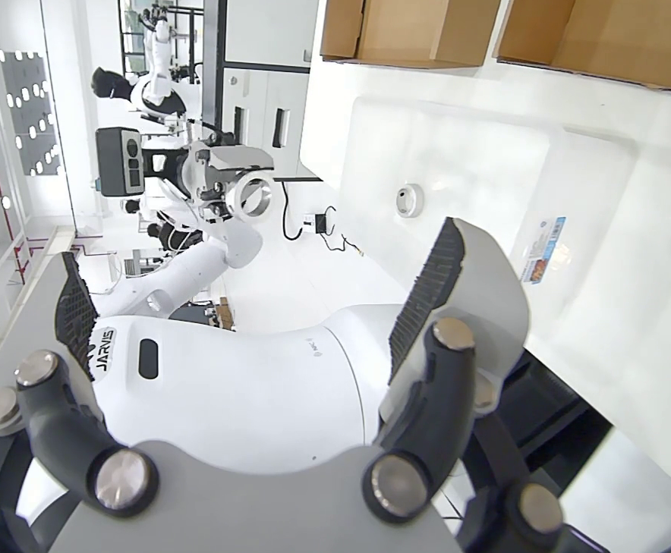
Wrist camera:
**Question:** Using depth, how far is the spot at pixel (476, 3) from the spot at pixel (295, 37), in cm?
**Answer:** ~78.1 centimeters

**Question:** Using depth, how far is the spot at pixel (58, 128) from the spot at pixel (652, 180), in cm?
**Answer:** ~644.0 centimeters

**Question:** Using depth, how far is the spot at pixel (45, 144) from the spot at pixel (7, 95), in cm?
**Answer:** ~81.4 centimeters

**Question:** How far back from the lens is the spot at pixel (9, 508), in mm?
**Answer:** The spot at pixel (9, 508) sits about 63 millimeters away.

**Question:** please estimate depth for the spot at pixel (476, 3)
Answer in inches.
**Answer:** Maybe 14.7 inches.

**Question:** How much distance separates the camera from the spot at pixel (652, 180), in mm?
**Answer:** It's roughly 305 millimeters from the lens.

